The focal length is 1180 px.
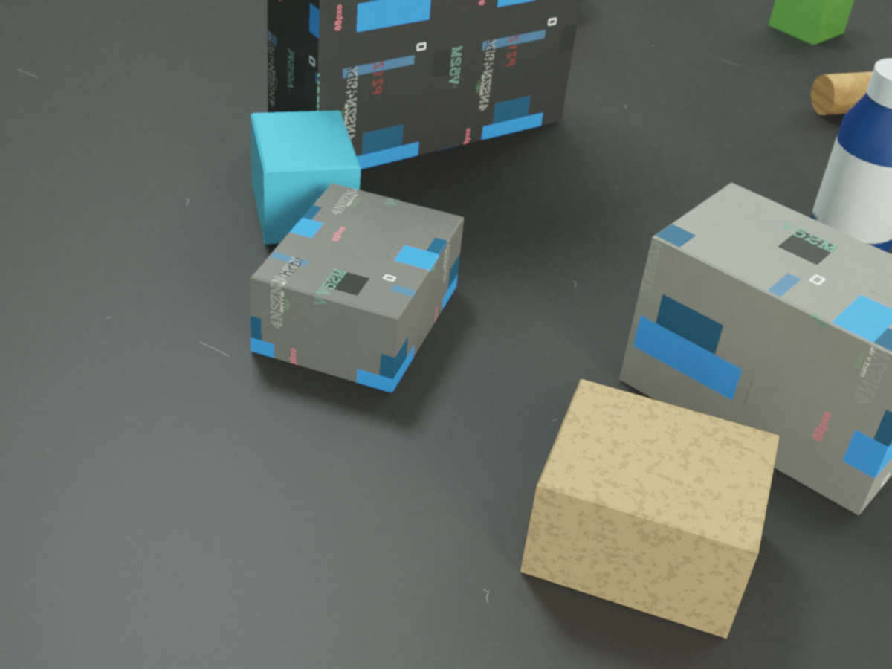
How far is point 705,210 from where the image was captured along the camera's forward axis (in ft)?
1.613

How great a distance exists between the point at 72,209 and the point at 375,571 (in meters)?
0.273

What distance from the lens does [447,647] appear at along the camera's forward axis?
0.399 metres

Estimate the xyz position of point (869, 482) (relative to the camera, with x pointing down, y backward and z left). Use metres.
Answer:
(0.057, -0.455, -0.163)

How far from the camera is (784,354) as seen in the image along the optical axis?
45.5cm

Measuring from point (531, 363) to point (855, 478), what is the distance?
14.4 cm

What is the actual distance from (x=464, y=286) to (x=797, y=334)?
17.3 cm

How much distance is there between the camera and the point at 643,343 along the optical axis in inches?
19.70

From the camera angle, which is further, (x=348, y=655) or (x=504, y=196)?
(x=504, y=196)

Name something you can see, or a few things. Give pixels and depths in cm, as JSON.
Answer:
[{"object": "block", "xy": [297, 165], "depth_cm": 55.7}]

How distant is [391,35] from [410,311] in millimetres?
182

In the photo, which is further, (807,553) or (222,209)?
(222,209)

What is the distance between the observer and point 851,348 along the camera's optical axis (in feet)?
1.427

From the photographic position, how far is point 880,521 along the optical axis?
0.465m

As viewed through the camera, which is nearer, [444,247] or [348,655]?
[348,655]

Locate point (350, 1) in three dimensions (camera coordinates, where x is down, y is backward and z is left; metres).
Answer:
(-0.163, -0.577, 0.047)

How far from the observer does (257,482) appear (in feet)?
1.482

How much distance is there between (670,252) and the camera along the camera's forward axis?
0.470m
